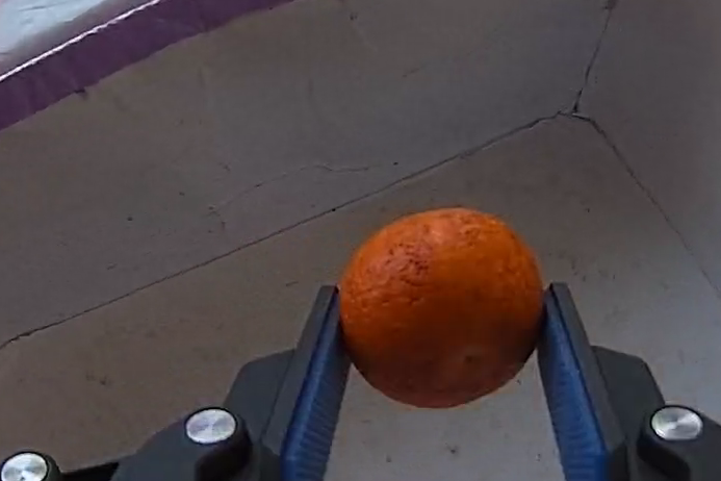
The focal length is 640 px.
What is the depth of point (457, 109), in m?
0.244
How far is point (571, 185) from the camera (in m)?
0.262
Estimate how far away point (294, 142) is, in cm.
21.4
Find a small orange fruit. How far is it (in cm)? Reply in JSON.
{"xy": [439, 297], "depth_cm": 10.3}
